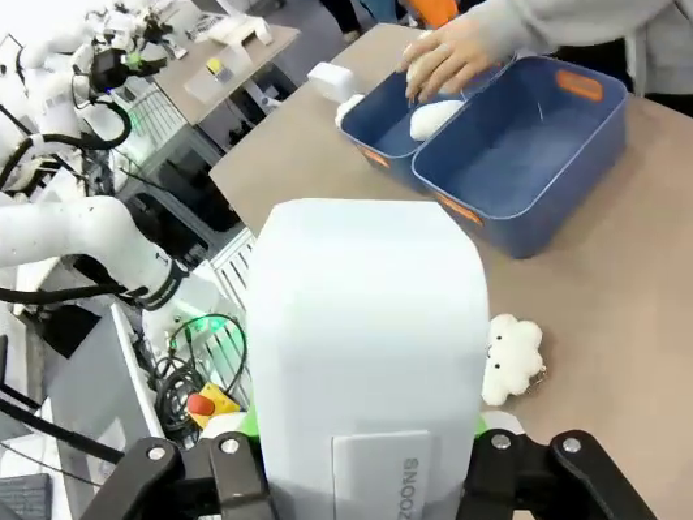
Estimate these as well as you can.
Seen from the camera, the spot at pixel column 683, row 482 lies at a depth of 337 mm.
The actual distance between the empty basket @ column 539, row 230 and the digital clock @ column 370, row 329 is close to 499 mm.
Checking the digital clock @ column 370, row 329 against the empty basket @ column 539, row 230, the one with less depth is the digital clock.
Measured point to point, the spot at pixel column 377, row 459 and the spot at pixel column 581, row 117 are 686 mm apart.
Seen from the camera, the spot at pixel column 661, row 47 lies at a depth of 564 mm.
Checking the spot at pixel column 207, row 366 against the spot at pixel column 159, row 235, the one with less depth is the spot at pixel column 207, row 366.
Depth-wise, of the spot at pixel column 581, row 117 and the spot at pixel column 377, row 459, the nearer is the spot at pixel column 377, row 459.
